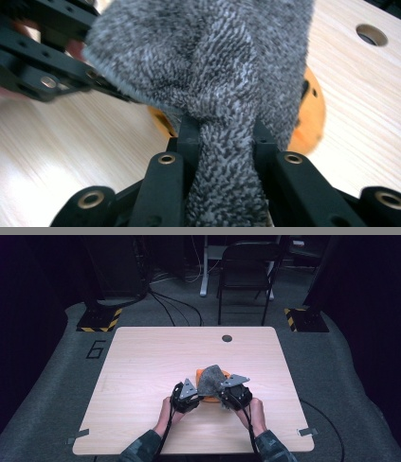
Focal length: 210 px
Q1. How much extra distance from the camera does the point at <311, 68> have compared with the bunched grey cloth located at <213, 57>, in m? Answer in JSON.
A1. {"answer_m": 0.189}

Q2. Camera distance of the point at <262, 173>, in m? Answer in JSON.
A2. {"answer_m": 0.078}

Q3. I want to know how far the point at <14, 22> is from the camera. Measure in m. Answer in JSON.
A3. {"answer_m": 0.118}

Q4. Is the distance from the camera to the point at <154, 123> greater than the distance to the point at <167, 55>? Answer in JSON.
A4. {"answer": true}

Q5. Guess how far the point at <198, 160> is from the lens. Measure in m. Answer in JSON.
A5. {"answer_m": 0.076}

Q6. Tell me how far into the scene the point at <148, 34> sits, measured from the camera. Measure in m. Answer in JSON.
A6. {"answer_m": 0.086}

Q7. Kindly provide the distance between the bunched grey cloth located at <213, 57> and the point at <198, 160>. Measure in m. Answer in JSON.
A7. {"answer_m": 0.040}

